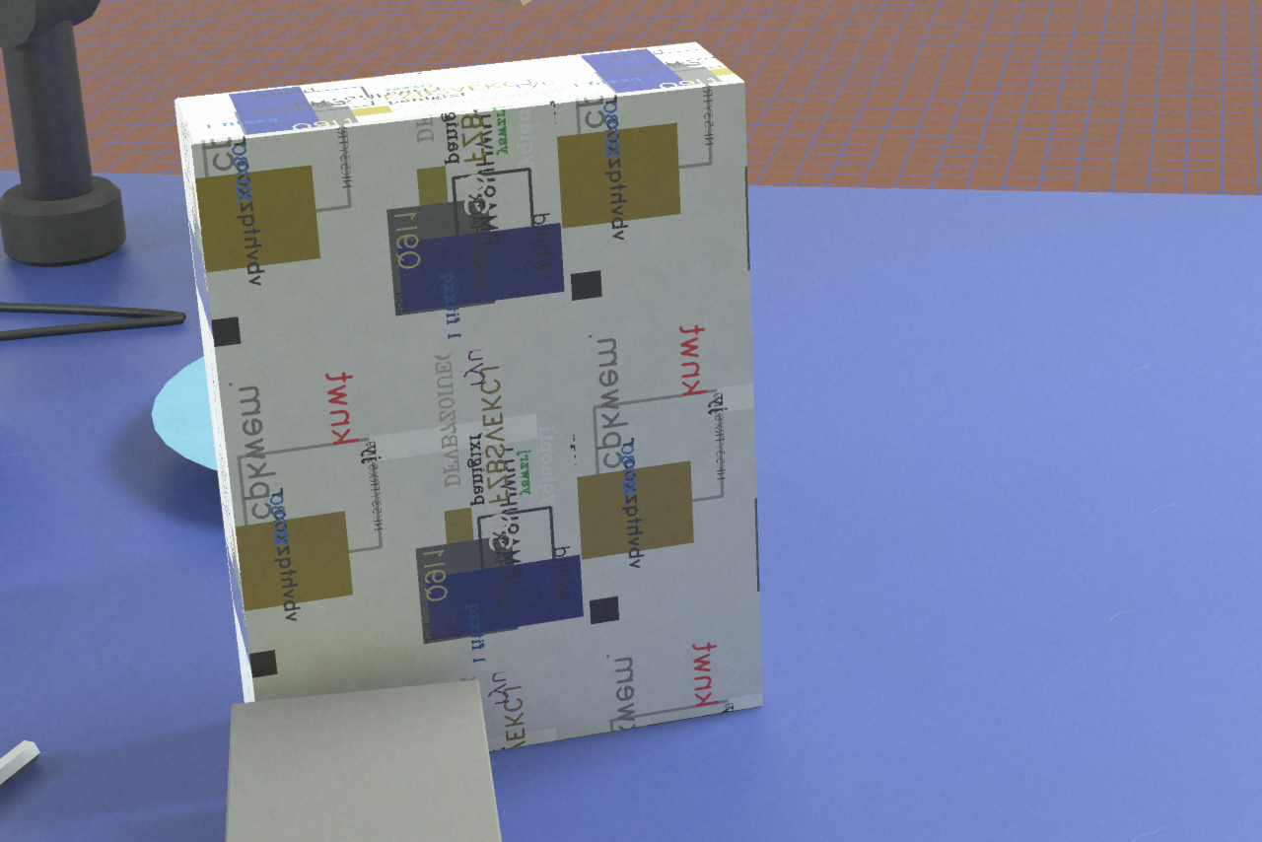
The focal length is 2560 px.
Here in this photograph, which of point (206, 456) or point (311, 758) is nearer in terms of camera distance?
point (311, 758)

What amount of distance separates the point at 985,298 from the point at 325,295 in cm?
55.9

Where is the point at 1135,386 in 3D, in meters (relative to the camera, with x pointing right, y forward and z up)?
(0.233, 1.185, 0.016)

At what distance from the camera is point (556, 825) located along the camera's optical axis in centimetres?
85.0

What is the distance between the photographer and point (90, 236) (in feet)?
4.651

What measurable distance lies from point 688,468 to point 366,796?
0.538 ft

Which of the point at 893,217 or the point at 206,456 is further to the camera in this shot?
the point at 893,217

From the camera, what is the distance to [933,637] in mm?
963

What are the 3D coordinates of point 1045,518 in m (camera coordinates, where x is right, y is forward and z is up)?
(0.171, 1.057, -0.040)

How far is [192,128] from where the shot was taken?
2.646 ft

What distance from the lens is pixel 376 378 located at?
836 mm

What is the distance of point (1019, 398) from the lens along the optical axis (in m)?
1.178

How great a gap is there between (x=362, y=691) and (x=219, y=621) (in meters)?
0.160

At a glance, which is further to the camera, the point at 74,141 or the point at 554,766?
the point at 74,141

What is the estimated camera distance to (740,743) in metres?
0.895

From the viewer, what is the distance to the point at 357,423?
0.840m

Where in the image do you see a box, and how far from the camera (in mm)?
(487, 385), 847 mm

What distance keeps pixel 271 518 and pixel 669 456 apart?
136 mm
